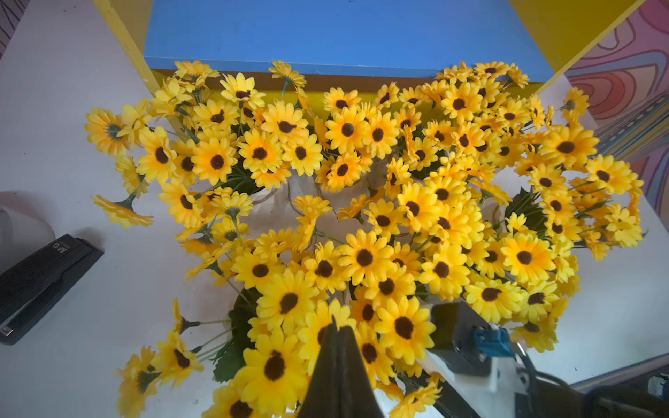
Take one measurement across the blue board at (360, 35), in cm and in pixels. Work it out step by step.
Physical size ≈ 48.2 cm
Edge pixels: (149, 28), (533, 41)
Apparent size = √((533 - 149)² + (41 - 28)²) = 384 px
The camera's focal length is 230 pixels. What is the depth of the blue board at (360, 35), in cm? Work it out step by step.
Distance from the camera = focal length × physical size / apparent size = 230 × 48.2 / 384 = 28.9 cm
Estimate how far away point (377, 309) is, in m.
0.155
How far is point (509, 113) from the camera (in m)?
0.275
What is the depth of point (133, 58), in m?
0.209
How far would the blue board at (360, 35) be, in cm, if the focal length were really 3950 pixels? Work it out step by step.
Distance from the camera = focal length × physical size / apparent size = 3950 × 48.2 / 384 = 495.8 cm
